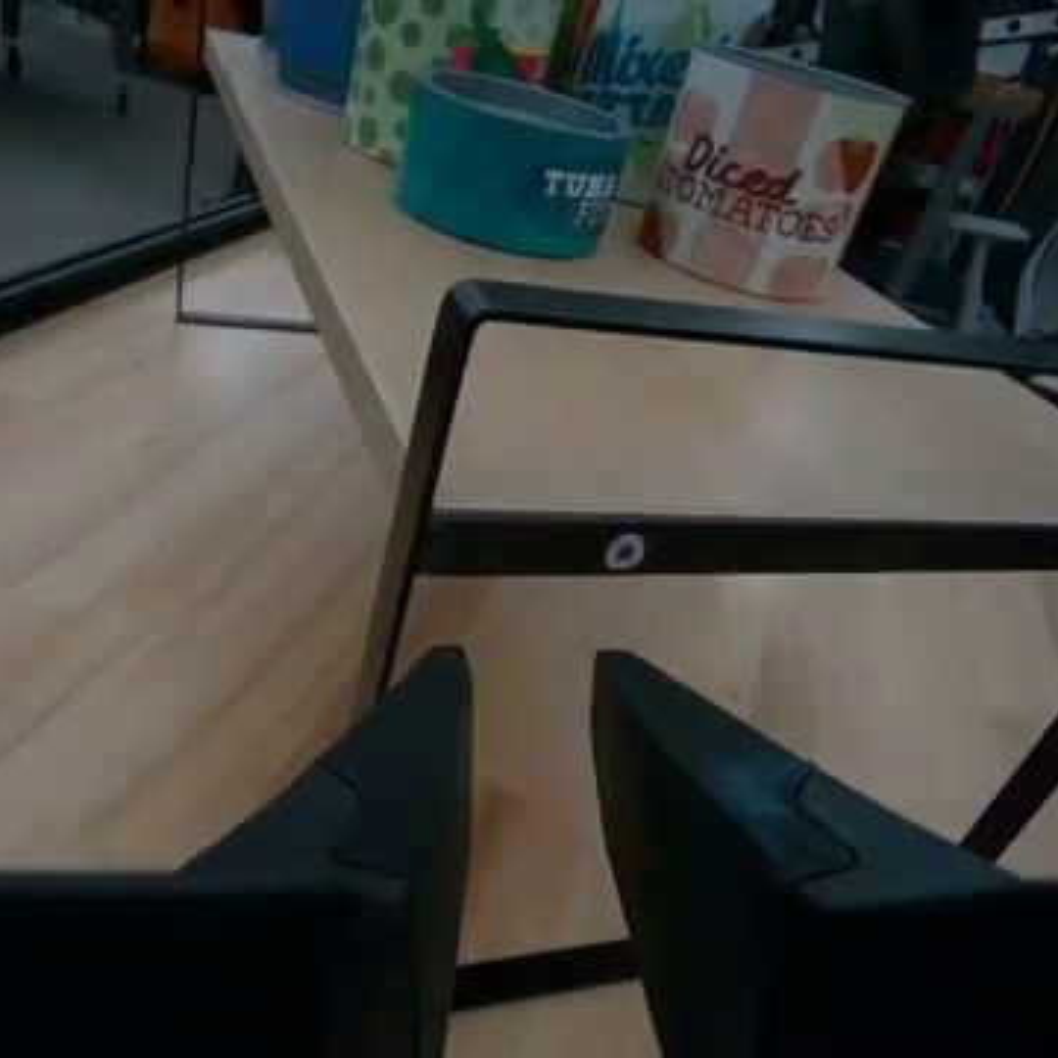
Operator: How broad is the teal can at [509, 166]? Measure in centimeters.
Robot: 5.6cm.
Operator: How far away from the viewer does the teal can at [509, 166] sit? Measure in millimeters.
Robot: 243mm.
